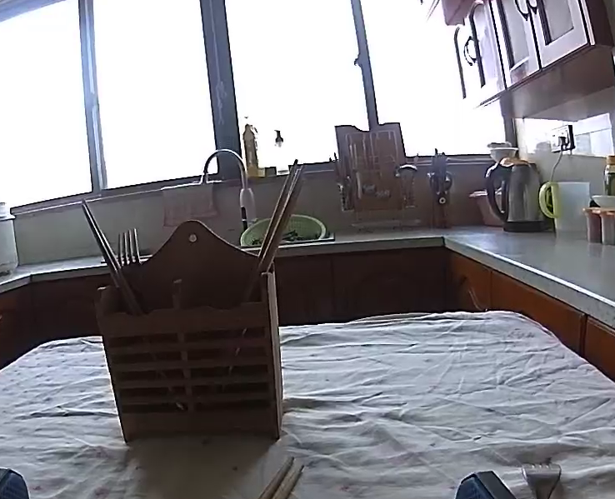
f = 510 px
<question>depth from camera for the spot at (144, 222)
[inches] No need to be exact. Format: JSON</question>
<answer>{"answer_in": 85}</answer>
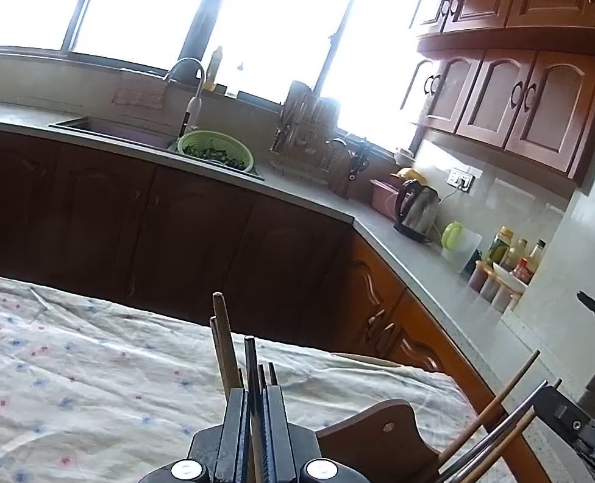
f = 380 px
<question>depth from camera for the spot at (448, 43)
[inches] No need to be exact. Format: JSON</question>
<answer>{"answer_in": 56}</answer>
